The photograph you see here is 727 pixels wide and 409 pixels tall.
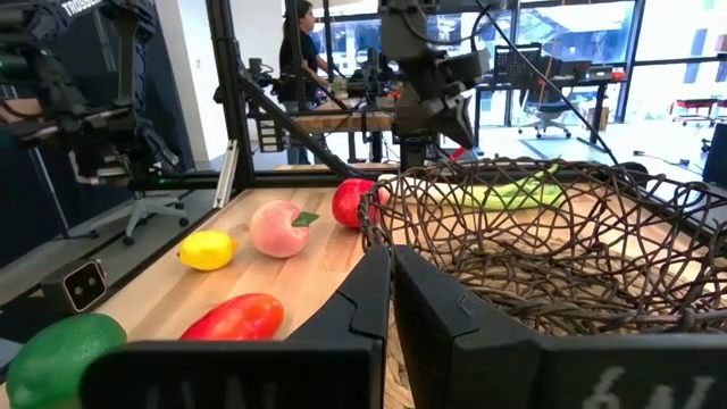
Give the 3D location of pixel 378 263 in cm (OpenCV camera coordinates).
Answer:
(0.4, 1.4, 9.1)

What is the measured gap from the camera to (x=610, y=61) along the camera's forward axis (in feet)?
13.335

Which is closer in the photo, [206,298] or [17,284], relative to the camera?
[206,298]

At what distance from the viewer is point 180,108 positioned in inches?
149.51

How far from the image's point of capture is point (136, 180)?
820mm

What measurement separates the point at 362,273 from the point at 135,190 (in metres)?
0.915

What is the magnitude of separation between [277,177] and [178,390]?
0.787 m

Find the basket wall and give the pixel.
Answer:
(545, 240)

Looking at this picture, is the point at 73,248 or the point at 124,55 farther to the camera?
the point at 73,248

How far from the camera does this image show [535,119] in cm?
426.4

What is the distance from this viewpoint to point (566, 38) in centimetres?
406.5

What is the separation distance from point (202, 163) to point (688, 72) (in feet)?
17.219

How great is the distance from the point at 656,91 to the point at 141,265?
515.2cm

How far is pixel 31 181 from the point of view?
8.433ft

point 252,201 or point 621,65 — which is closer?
point 252,201

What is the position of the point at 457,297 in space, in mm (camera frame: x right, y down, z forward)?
(19, 18, 73)

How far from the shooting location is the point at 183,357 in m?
0.033

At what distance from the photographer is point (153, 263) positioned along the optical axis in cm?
50.8
